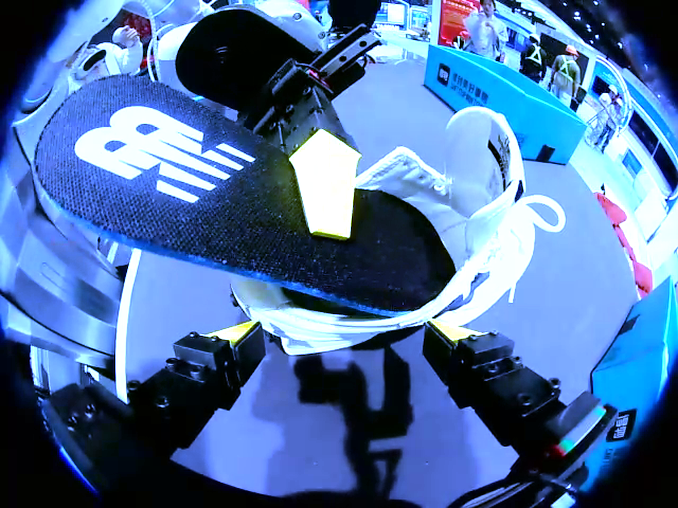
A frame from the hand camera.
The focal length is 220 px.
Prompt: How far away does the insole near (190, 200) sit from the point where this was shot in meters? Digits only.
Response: 0.047

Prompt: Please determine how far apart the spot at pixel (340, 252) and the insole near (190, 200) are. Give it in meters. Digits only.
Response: 0.056

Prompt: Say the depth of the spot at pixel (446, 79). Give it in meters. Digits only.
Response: 0.388

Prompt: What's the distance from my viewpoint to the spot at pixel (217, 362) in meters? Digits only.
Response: 0.061

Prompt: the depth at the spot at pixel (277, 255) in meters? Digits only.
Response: 0.064

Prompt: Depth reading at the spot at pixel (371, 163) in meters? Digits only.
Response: 0.304

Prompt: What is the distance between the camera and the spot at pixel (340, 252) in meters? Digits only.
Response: 0.086

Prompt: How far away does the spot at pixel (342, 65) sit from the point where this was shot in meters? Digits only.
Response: 0.098

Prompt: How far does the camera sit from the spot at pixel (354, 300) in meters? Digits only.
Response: 0.079

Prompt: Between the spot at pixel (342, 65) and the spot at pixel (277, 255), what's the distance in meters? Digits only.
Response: 0.112

